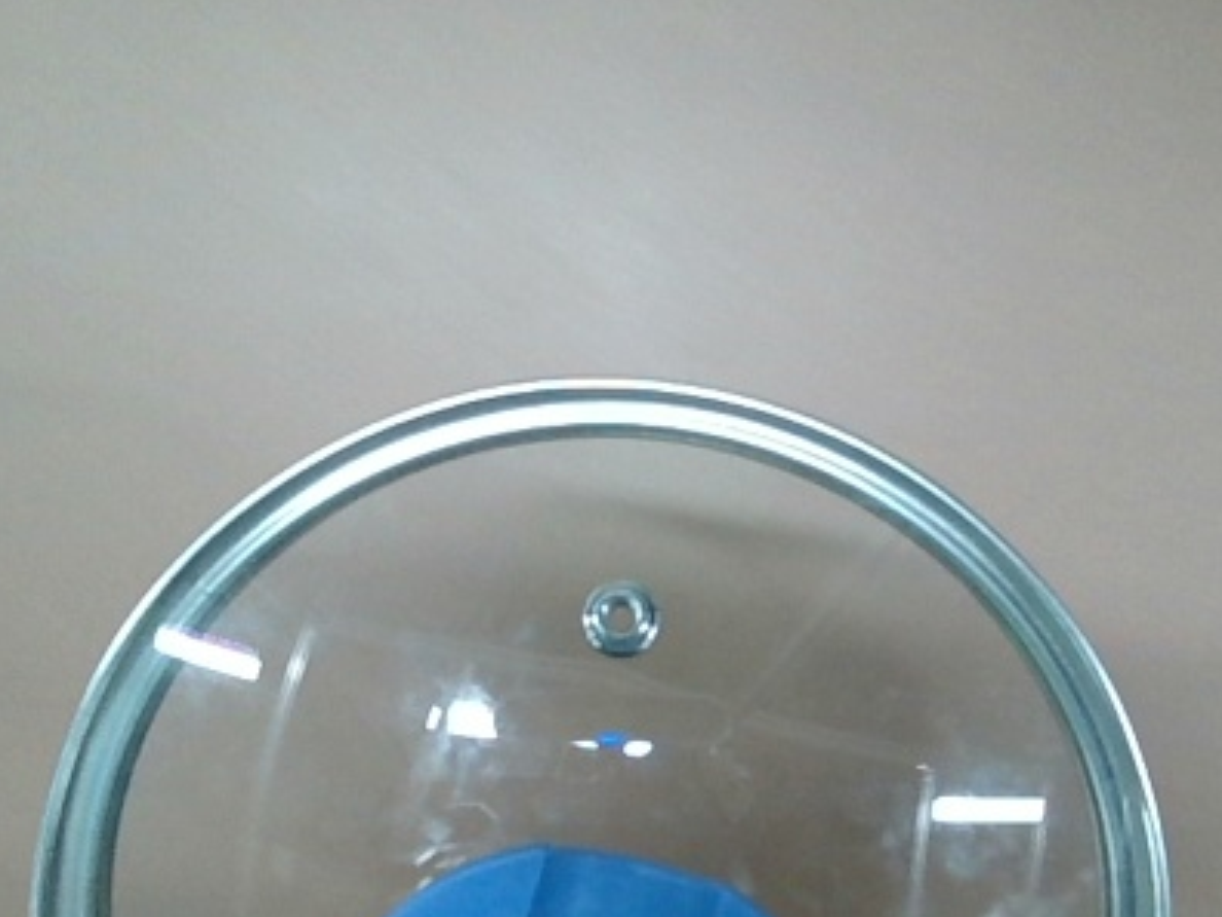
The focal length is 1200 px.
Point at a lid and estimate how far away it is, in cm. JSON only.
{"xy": [671, 625], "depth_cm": 34.2}
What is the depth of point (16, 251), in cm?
35.6
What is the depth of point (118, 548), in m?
0.37
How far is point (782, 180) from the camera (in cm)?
35.3
